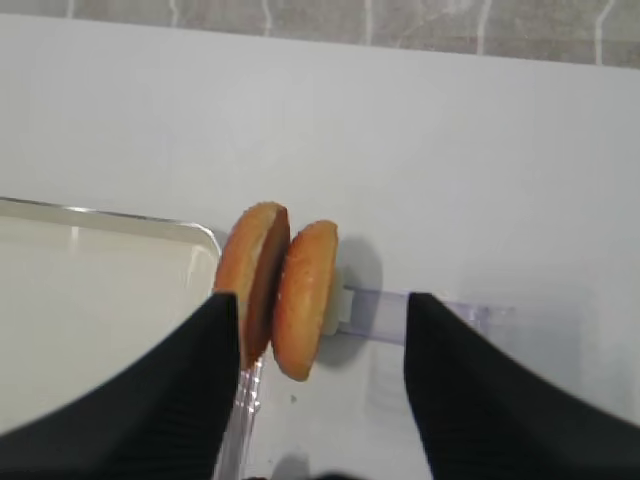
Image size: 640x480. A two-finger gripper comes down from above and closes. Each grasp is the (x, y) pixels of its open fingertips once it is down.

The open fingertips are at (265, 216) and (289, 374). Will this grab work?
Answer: No

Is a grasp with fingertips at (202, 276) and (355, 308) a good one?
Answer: Yes

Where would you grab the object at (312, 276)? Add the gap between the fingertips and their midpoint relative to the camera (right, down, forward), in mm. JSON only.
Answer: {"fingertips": [[208, 270], [351, 304]], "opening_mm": 82, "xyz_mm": [-24, 34, 267]}

